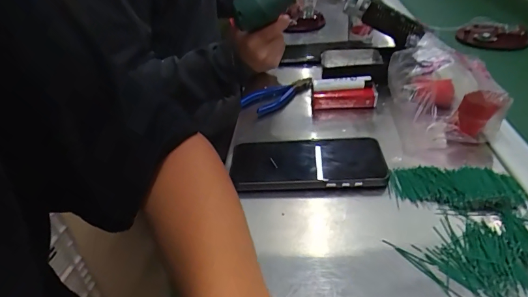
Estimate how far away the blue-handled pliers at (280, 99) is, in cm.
55.8
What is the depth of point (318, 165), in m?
0.406
